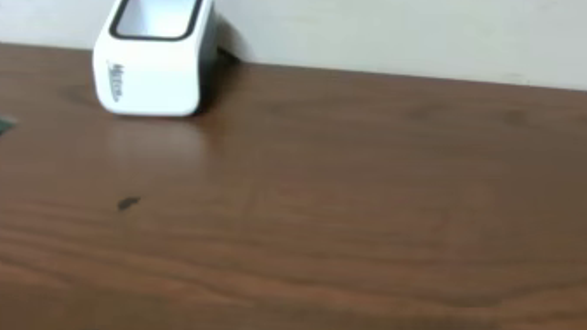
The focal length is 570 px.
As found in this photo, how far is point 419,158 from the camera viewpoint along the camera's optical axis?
1.473 ft

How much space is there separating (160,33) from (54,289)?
10.18 inches

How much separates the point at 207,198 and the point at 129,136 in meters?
0.118

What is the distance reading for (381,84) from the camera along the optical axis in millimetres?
569

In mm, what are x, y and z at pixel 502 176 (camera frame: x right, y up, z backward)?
(164, -9, -423)

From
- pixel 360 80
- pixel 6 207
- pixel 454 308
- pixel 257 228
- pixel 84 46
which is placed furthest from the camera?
pixel 84 46

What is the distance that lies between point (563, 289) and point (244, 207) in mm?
216

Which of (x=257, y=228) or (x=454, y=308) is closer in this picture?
(x=454, y=308)

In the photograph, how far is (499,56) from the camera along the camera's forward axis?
21.98 inches

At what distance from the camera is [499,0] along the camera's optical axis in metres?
0.530

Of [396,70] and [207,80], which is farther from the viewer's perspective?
[396,70]

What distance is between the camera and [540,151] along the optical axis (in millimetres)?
452

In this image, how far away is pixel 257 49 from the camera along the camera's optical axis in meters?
0.614

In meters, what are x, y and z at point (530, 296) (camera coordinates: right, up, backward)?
(0.140, -0.077, -0.313)

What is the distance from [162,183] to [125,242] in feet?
0.216

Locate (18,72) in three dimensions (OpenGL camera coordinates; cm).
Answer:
(-26.6, 9.1, -60.4)

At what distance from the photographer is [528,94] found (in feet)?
1.789

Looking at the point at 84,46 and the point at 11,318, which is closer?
the point at 11,318

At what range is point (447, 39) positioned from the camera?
0.562 m

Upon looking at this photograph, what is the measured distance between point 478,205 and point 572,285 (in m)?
0.091

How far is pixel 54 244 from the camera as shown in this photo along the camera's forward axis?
1.231ft

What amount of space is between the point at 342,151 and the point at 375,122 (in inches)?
2.42

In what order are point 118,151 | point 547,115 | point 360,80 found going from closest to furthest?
point 118,151
point 547,115
point 360,80
